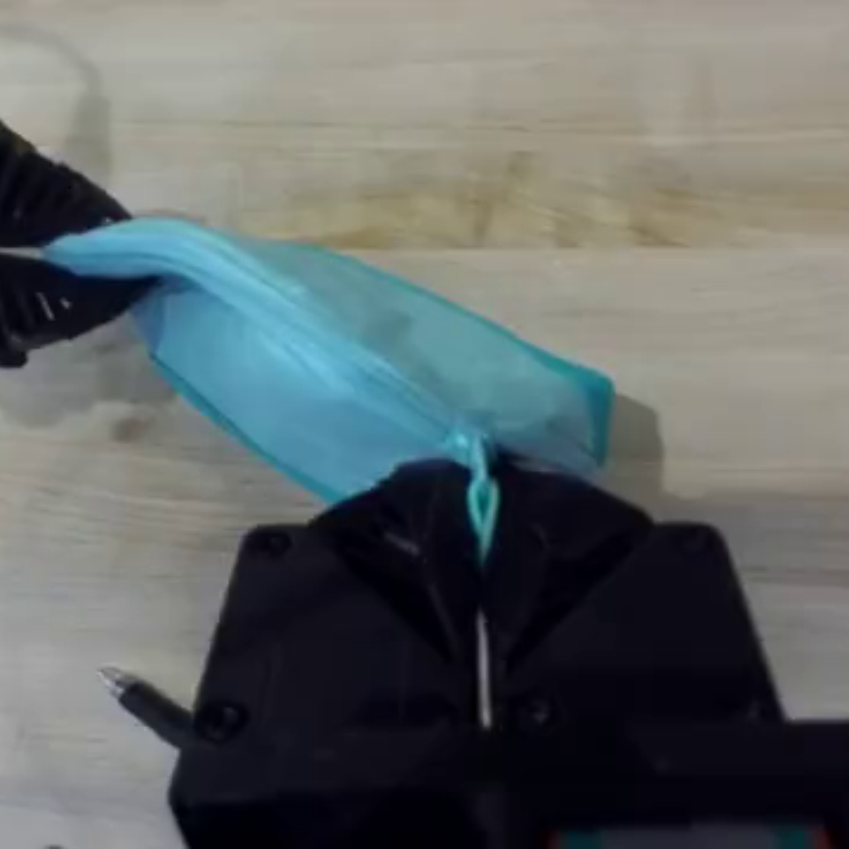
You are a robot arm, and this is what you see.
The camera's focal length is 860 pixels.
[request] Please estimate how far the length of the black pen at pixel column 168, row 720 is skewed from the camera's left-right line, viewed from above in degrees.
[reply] 30 deg.
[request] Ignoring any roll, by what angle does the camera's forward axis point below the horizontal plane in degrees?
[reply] 73 deg.
